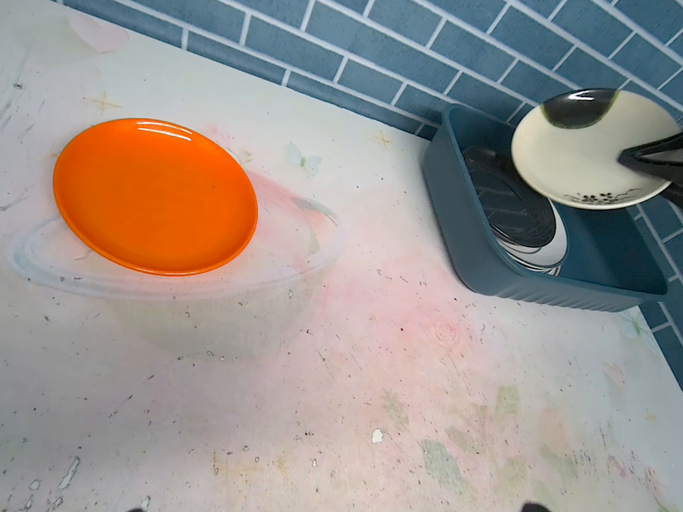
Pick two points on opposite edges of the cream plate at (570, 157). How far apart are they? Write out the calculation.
Real span ≈ 13.4 cm
Edge pixels: (580, 208), (606, 89)
Apparent span = sqrt((606 - 580)^2 + (208 - 89)^2) = 122 px
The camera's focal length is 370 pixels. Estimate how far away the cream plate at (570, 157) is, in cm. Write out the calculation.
Depth = focal length * real span / apparent span = 370 * 13.4 / 122 = 40.6 cm
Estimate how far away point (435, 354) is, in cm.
37.9
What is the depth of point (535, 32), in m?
0.476
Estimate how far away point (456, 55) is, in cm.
48.8
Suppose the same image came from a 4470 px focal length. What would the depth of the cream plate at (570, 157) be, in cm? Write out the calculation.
Depth = focal length * real span / apparent span = 4470 * 13.4 / 122 = 491.0 cm
